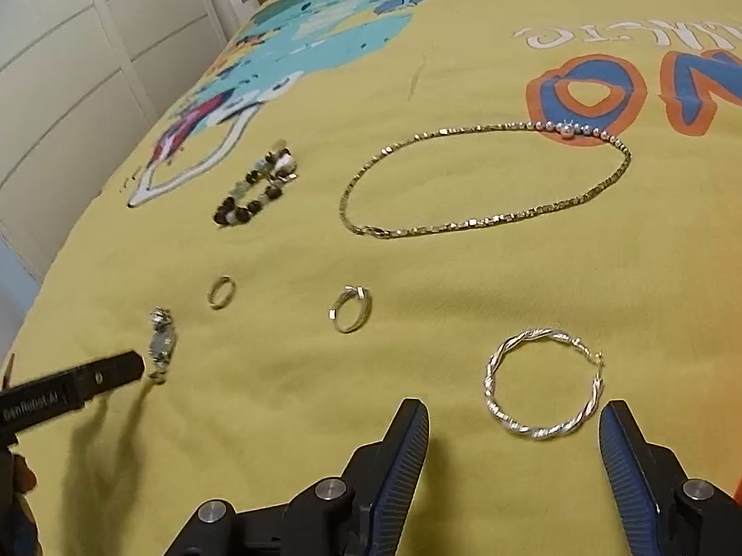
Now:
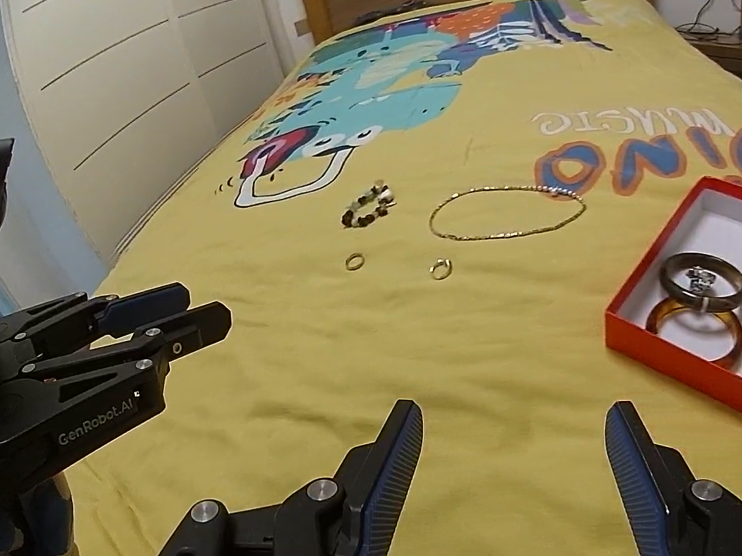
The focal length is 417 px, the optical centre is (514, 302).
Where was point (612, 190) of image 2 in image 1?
[670, 126]
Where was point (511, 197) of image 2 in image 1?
[489, 143]
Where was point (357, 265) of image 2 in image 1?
[224, 299]
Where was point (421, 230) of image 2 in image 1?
[327, 221]
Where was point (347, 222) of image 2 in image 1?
[221, 218]
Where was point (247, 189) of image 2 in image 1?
[145, 180]
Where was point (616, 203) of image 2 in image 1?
[683, 148]
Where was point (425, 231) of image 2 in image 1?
[333, 222]
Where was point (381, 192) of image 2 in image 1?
[278, 160]
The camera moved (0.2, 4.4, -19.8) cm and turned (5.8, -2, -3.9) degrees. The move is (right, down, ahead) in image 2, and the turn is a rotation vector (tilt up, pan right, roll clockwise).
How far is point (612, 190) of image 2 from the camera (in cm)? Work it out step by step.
In image 1: (670, 126)
Lens distortion: too large to triangulate
Depth ≈ 41.8 cm
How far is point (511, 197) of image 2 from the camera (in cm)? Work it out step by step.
In image 1: (489, 143)
Lens distortion: too large to triangulate
Depth ≈ 43.0 cm
